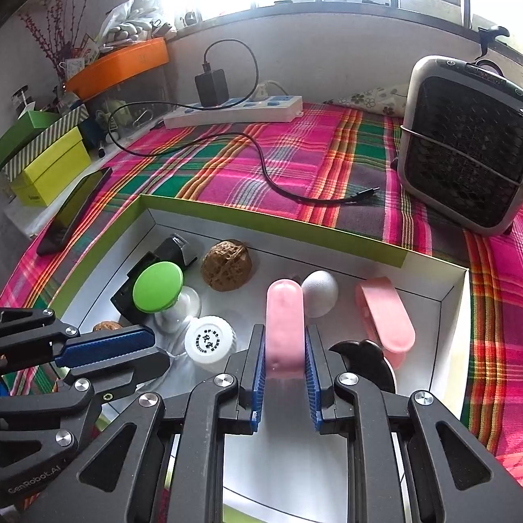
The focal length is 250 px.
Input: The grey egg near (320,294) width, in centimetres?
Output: Roughly 2 cm
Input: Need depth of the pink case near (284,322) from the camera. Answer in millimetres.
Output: Roughly 110 mm
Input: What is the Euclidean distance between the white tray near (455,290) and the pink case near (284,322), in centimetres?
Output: Roughly 10 cm
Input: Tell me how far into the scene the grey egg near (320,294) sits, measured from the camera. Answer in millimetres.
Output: Roughly 122 mm
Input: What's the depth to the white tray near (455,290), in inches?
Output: Roughly 4 in
